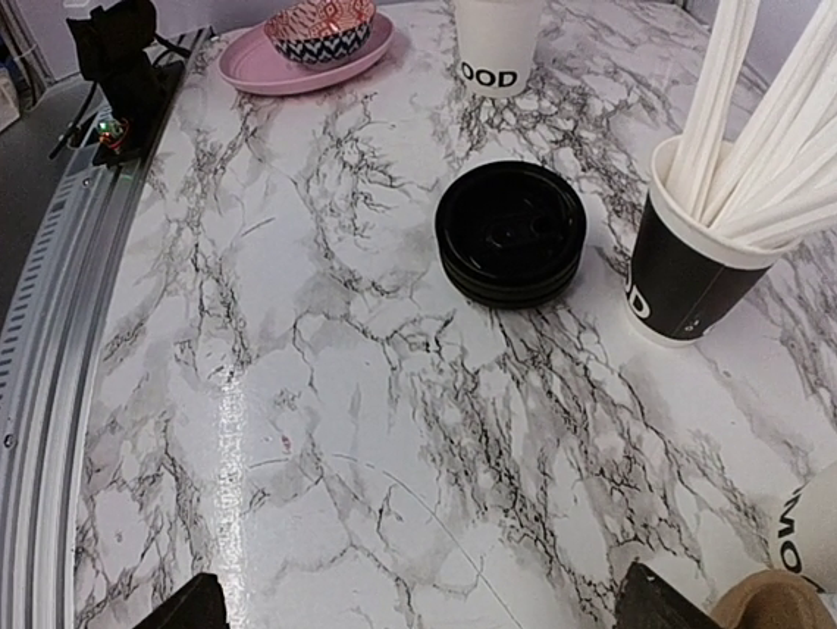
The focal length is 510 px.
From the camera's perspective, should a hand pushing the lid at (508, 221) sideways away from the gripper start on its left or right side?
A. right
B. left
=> B.
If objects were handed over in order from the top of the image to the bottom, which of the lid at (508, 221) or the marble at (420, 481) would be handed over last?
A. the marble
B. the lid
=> A.
